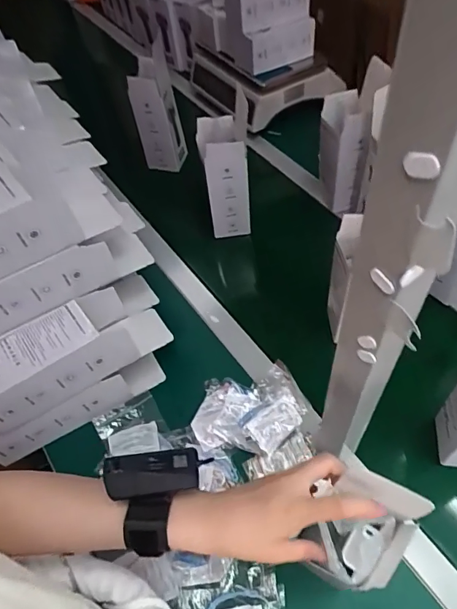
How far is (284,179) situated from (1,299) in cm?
63.4

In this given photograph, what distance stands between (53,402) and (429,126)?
1.766 feet

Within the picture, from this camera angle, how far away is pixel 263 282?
0.99 m

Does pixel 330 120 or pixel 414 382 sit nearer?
pixel 330 120

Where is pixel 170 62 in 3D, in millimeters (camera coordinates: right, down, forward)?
(-150, -654, 1234)

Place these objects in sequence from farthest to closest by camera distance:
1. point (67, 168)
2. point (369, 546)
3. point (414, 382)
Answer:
point (414, 382) > point (67, 168) > point (369, 546)

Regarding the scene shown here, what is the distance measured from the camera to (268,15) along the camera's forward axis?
0.89 m

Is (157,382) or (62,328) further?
(157,382)

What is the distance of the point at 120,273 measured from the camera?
1.976 feet

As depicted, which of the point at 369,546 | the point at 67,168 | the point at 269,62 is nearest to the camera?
the point at 369,546

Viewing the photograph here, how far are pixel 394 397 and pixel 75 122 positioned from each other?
78.4 centimetres

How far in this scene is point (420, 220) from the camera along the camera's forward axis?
0.638ft

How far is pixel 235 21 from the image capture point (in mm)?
913

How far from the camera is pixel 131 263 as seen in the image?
0.61m

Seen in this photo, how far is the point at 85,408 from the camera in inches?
23.71

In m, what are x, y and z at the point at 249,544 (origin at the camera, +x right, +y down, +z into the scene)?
(0.017, 0.190, 0.313)

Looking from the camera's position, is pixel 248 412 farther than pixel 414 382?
No

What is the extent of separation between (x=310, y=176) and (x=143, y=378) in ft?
1.90

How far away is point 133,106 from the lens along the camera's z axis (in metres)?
0.85

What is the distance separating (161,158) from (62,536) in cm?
77.4

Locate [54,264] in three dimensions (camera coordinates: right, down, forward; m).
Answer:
(-0.205, -0.045, 0.536)

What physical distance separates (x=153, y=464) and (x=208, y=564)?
0.761 feet

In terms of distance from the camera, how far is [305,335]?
98.7cm
